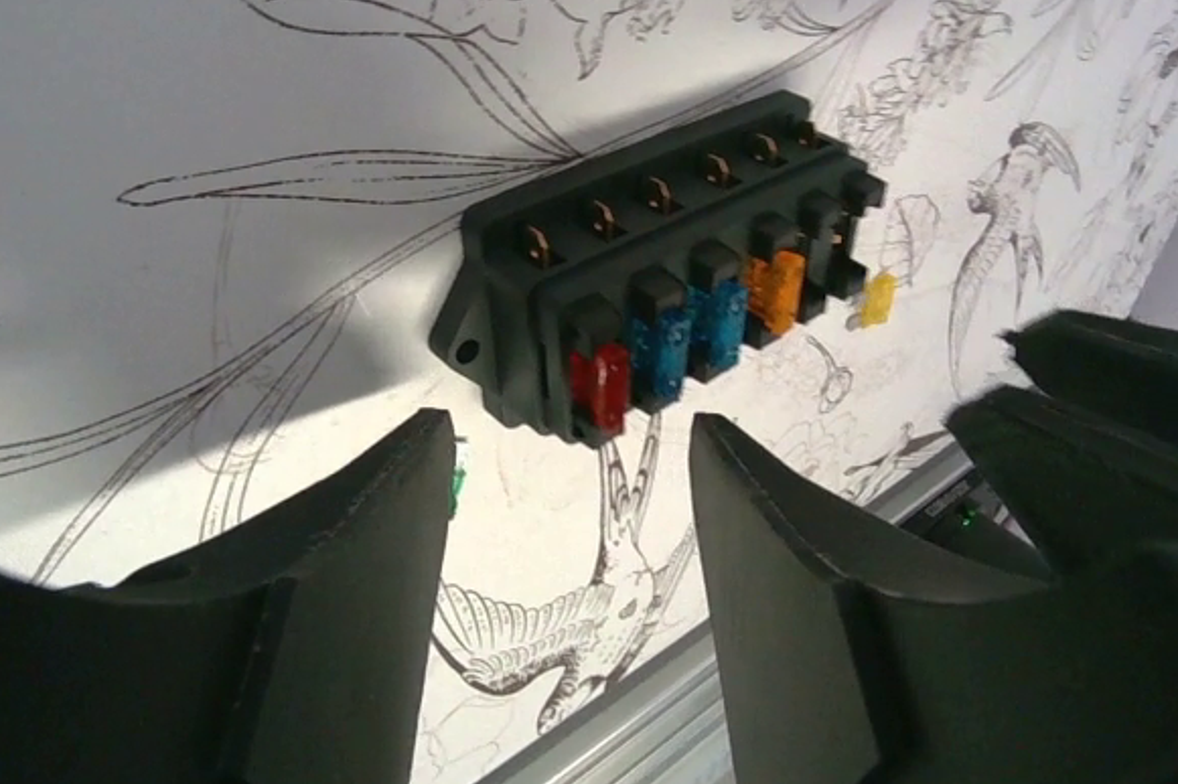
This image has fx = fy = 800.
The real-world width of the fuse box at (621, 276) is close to 5.0 cm.
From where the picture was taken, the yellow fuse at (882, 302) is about 28.0 cm away.
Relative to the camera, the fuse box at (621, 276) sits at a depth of 14.5 cm.
